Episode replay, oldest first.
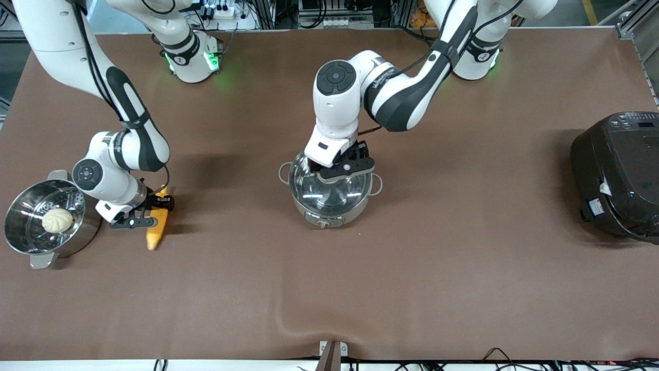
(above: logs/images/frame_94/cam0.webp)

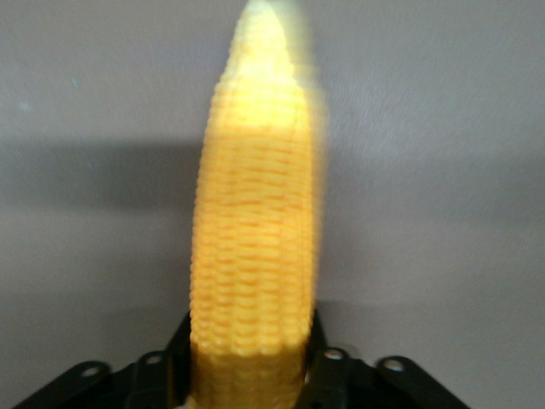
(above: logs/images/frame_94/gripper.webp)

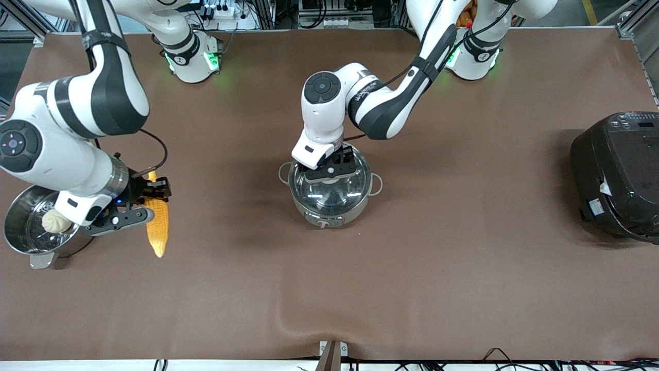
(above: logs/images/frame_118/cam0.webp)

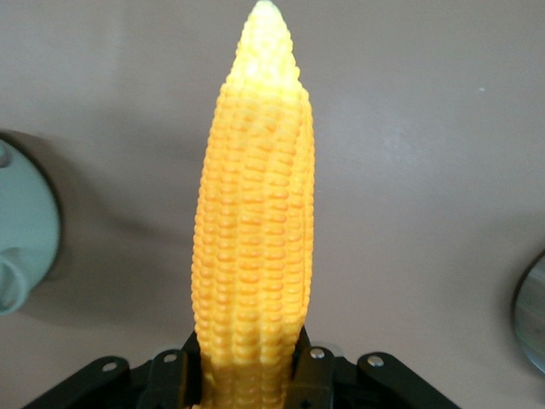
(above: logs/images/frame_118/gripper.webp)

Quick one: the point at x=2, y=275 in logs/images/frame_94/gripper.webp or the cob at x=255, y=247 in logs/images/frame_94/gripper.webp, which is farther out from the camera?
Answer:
It would be the point at x=2, y=275 in logs/images/frame_94/gripper.webp.
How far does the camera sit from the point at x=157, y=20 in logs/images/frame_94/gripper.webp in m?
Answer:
It's 0.128 m away.
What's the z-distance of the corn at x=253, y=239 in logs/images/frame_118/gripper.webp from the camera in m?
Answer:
About 0.114 m.
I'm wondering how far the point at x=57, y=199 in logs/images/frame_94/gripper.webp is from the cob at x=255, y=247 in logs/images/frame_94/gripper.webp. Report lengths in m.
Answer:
About 0.090 m.
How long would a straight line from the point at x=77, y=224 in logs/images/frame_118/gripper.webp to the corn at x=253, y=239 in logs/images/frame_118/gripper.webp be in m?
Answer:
Around 0.421 m.
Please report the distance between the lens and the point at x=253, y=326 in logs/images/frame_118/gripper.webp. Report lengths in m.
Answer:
It's roughly 0.115 m from the lens.
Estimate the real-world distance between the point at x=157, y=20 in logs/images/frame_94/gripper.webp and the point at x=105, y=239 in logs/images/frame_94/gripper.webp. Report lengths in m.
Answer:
Around 0.093 m.
